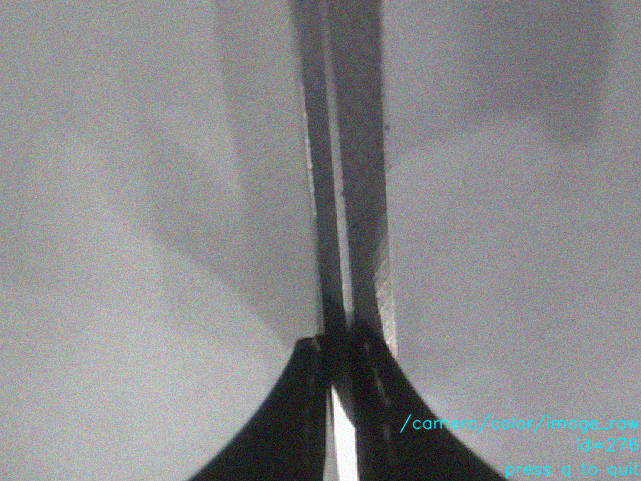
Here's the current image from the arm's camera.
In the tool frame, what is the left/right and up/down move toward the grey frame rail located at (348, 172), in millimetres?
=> right: 1 and up: 44
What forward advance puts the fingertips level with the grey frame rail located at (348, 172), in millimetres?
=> 15
